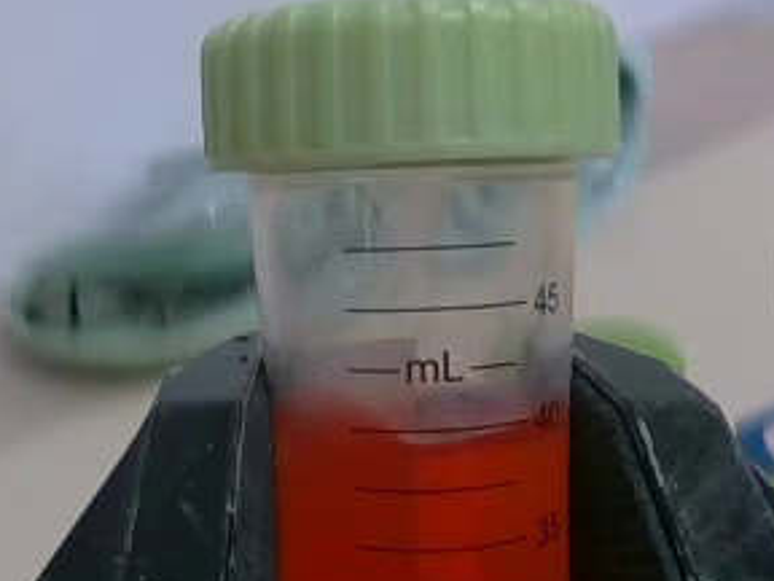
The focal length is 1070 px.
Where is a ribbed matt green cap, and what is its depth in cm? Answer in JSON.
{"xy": [415, 76], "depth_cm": 7.3}
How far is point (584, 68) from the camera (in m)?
0.077
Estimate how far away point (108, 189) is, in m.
0.642
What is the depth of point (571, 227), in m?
0.085
